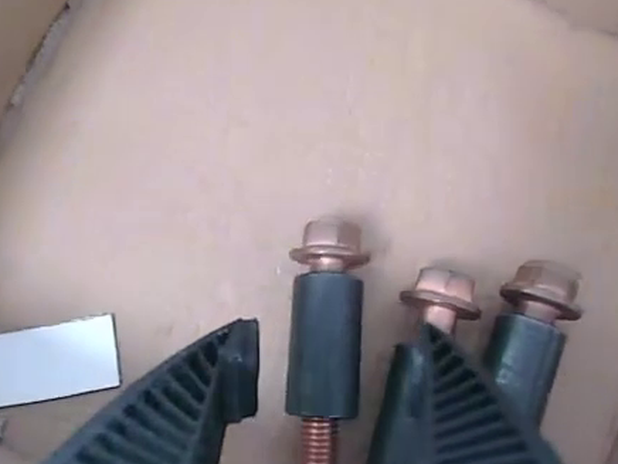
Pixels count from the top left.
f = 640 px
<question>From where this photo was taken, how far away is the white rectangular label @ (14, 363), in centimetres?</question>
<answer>16.3</answer>
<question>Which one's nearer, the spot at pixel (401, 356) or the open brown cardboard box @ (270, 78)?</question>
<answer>spot at pixel (401, 356)</answer>
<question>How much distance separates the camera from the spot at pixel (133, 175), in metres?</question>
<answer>0.178</answer>
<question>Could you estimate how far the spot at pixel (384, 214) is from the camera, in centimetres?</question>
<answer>18.0</answer>
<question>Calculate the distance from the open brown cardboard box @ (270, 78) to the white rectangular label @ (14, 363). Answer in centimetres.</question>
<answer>10.4</answer>
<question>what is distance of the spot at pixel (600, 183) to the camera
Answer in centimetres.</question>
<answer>18.7</answer>
